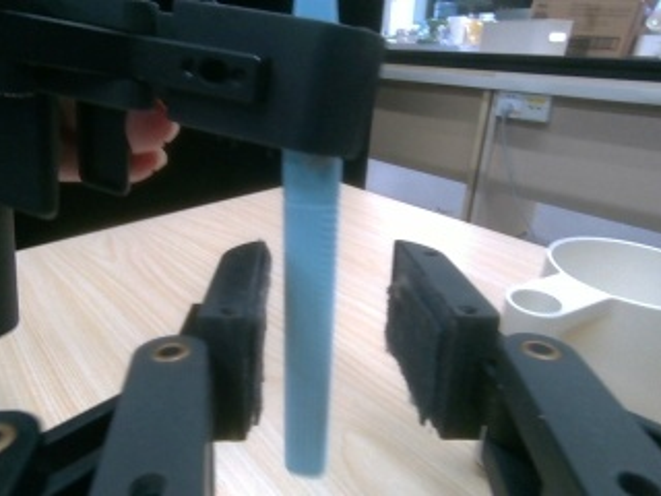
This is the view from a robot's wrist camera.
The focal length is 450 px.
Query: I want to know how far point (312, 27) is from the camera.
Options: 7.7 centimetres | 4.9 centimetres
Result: 7.7 centimetres
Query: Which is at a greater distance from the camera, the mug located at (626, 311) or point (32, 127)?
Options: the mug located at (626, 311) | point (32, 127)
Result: the mug located at (626, 311)
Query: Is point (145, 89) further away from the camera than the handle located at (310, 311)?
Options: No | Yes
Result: No
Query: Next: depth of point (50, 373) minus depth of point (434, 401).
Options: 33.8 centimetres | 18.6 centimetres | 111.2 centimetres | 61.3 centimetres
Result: 18.6 centimetres
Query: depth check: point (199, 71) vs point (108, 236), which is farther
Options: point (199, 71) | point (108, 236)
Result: point (108, 236)
